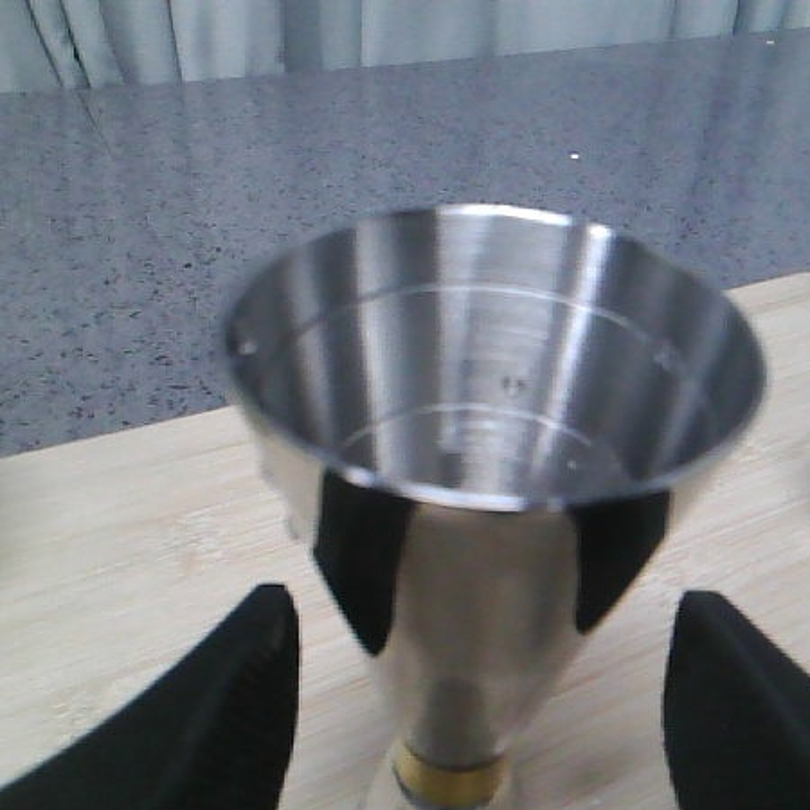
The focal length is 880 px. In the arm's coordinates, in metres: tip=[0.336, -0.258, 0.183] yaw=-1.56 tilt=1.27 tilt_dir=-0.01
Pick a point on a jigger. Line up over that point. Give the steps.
Jigger: at (492, 395)
Going straight down, the gripper lands at: (487, 648)
Gap right in the image ≈ -0.003 m
Gap up in the image ≈ 0.007 m
Image right, in the arm's axes = (cos(yaw), sin(yaw)) = (cos(-1.56), sin(-1.56)) = (0.011, -1.000)
Image up, in the arm's axes = (-sin(yaw), cos(yaw)) = (1.000, 0.011)
Move = gap right × image right + gap up × image up = -0.003 × (0.011, -1.000) + 0.007 × (1.000, 0.011) = (0.007, 0.003) m
Goal = tip + move = (0.336, -0.258) + (0.007, 0.003) = (0.343, -0.255) m
Length of the move = √(0.007² + 0.003²) = 0.008 m
Lined up before the move (within 0.02 m)? 0.008 < 0.02, so yes
